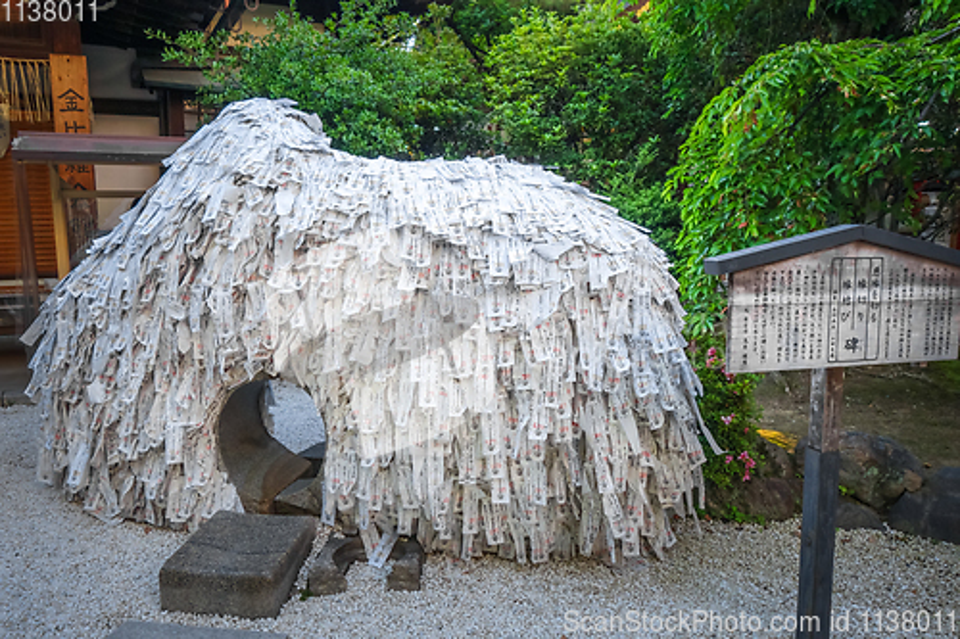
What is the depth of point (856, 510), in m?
4.891
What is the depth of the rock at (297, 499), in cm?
471.1
